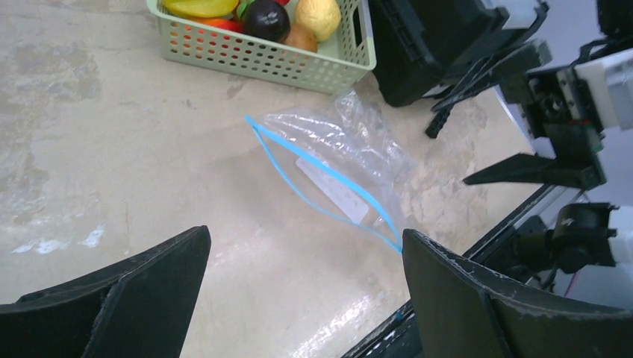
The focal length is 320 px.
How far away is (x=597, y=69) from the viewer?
245mm

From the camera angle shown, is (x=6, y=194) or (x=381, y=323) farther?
(x=381, y=323)

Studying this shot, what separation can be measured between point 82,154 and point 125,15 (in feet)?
0.67

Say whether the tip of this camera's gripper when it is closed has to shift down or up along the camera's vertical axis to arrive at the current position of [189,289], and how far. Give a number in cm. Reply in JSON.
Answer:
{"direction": "down", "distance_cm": 1.8}

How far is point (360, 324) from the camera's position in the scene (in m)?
0.41

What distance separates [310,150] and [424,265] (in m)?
0.25

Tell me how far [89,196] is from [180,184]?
0.09m

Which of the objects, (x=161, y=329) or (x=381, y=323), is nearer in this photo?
(x=161, y=329)

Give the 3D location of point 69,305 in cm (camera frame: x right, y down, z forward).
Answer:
(-5.1, 2.5, 6.5)

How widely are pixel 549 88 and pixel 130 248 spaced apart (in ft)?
1.47

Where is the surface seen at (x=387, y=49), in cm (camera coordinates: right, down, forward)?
(10.6, -20.8, 51.0)

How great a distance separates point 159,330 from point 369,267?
0.37 m

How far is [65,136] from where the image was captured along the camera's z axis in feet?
1.14

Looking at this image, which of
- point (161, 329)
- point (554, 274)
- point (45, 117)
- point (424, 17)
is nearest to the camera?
point (161, 329)

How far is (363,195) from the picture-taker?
13.52 inches

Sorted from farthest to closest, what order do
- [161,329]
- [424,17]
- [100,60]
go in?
[424,17] > [100,60] > [161,329]

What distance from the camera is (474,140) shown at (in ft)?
2.06

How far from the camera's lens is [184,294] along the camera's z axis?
119 millimetres

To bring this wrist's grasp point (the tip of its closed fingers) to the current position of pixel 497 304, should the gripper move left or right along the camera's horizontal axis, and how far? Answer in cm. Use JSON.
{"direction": "right", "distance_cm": 4.6}

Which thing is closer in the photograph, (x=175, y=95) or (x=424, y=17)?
(x=175, y=95)

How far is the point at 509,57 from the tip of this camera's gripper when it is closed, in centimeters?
26.2

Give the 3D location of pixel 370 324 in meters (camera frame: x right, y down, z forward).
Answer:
(0.064, 0.186, 0.412)

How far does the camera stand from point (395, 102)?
555mm

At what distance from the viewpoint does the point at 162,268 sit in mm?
102

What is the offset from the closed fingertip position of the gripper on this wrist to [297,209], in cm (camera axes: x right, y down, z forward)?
(-2.3, 1.5, 27.8)

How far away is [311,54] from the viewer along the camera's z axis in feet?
1.38

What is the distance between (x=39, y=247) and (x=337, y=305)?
320mm
